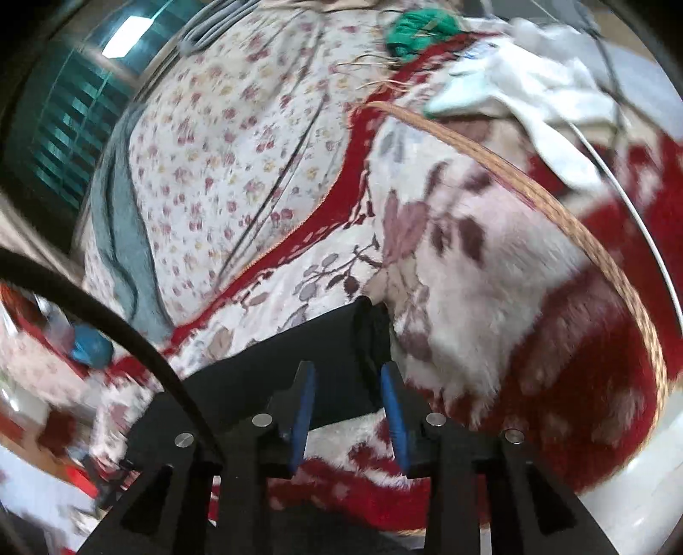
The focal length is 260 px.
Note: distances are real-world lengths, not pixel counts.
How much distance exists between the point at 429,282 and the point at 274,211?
42.5cm

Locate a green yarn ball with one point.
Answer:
(421,30)

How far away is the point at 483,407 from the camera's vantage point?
0.108 metres

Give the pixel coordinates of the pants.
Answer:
[298,354]

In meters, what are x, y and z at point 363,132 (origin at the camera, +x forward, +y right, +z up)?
(0.315, 0.029, 0.239)

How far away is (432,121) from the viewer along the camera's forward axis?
17.4 cm

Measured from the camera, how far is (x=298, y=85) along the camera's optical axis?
1.325 ft

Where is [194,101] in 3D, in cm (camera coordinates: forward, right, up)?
(39.7, -34.0, 45.8)

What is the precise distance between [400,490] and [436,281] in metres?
0.145

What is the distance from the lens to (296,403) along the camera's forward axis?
0.088 meters

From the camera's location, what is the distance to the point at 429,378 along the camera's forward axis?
16.4cm

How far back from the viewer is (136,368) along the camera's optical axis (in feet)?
2.363

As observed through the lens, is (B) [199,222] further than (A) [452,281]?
Yes

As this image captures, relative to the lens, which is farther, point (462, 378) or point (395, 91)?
point (395, 91)

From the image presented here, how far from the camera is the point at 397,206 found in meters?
0.229

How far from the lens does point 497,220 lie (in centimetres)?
10.6

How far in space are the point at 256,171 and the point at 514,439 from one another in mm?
573

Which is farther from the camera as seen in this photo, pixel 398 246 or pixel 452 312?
pixel 398 246

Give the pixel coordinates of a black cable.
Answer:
[103,311]

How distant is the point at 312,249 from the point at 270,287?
0.089m

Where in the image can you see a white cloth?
(533, 86)
